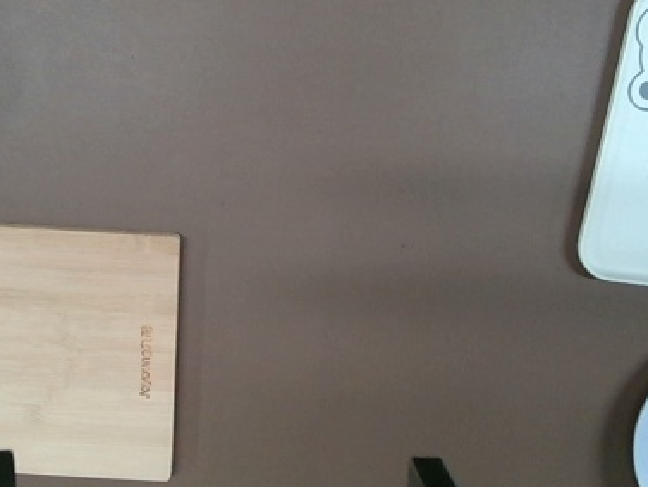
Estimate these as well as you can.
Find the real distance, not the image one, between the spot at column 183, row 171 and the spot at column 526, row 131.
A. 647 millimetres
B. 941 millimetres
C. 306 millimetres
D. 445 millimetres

C.

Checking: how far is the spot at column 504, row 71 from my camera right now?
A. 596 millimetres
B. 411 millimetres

A.

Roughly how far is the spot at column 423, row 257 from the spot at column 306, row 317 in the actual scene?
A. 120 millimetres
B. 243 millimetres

A.

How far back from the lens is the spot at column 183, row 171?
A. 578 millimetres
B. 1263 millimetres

A.

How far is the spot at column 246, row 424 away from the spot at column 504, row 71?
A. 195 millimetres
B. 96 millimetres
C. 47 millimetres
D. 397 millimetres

D.

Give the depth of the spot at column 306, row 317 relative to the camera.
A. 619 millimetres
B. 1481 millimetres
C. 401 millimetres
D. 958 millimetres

A.

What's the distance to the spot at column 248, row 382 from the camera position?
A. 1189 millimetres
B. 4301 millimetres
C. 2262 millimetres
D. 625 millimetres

D.

